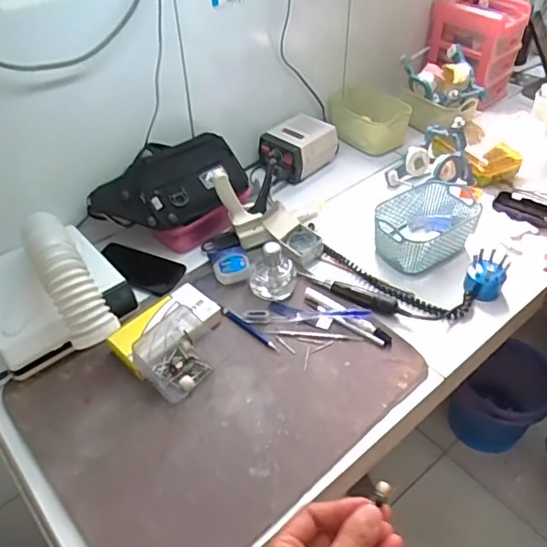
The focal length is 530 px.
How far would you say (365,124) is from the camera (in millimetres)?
1129

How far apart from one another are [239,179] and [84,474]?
522mm

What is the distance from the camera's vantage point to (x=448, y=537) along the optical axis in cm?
133.5

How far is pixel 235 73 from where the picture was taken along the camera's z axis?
1094mm

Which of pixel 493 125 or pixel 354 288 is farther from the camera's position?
pixel 493 125

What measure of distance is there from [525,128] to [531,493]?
3.052 ft

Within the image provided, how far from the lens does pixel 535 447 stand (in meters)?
1.48

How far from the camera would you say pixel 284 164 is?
3.445 feet

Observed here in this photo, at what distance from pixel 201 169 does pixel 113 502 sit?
1.737 feet

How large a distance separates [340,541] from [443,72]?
106.8 centimetres

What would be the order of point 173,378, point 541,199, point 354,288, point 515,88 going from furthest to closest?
point 515,88 > point 541,199 > point 354,288 > point 173,378

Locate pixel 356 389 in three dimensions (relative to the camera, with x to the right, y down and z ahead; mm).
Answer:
(114, 160, 728)

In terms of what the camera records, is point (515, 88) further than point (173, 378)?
Yes

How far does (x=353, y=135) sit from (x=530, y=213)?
1.286ft

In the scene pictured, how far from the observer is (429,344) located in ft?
2.58

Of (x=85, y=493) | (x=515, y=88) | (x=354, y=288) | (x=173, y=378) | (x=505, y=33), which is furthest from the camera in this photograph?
(x=515, y=88)

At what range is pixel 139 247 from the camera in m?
0.93

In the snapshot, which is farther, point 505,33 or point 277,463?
point 505,33

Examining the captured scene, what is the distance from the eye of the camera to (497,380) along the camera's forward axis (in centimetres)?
141.6

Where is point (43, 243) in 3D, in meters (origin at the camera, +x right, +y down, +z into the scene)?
(-0.297, -0.039, 0.686)

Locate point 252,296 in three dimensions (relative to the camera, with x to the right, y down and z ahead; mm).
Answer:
(-33, 37, 848)

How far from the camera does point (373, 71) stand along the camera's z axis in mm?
1228

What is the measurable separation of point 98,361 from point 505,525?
1.15 metres
